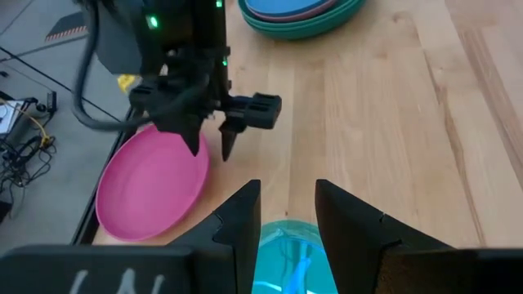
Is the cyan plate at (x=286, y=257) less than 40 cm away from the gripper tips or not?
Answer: yes
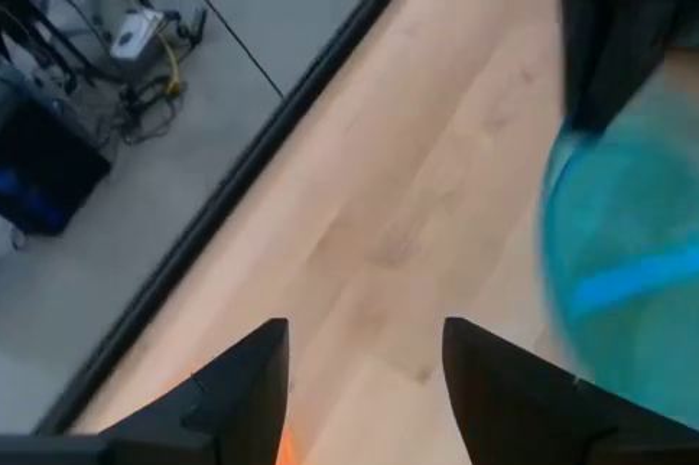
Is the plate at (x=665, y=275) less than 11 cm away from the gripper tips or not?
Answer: no
